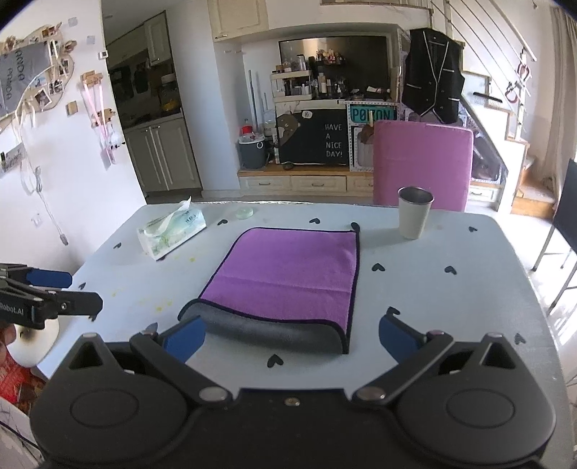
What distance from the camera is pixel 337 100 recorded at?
1.828 metres

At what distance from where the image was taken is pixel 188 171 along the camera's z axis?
250.4 cm

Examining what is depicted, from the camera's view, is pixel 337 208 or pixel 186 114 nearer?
pixel 337 208

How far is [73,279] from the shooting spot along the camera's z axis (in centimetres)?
59.5

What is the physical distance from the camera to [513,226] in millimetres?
1735

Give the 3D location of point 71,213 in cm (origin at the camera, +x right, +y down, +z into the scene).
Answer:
(-101.5, -16.8, 90.0)

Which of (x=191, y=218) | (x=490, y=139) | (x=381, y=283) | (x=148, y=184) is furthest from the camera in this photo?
(x=148, y=184)

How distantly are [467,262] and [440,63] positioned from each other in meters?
1.701

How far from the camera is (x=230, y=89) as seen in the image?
2046 millimetres

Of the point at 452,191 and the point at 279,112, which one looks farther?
the point at 279,112

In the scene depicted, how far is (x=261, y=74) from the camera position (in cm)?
217.7

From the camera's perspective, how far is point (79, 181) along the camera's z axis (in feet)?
3.032

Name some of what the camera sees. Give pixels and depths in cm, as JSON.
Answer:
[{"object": "pale blue desk", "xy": [451, 307], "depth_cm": 42.0}, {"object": "chalkboard", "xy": [314, 139], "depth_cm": 210.3}, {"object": "cup", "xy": [414, 213], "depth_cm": 53.5}, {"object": "tissue pack", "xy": [171, 233], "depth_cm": 62.8}, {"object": "purple towel", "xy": [289, 274], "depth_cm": 53.3}]

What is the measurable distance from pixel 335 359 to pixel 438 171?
1801 mm

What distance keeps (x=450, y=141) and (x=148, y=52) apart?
270.6 cm

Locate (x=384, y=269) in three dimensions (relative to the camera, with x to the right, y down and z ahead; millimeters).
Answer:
(183, 39, 520)

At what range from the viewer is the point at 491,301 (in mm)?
408

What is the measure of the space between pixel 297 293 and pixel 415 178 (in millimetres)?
1648
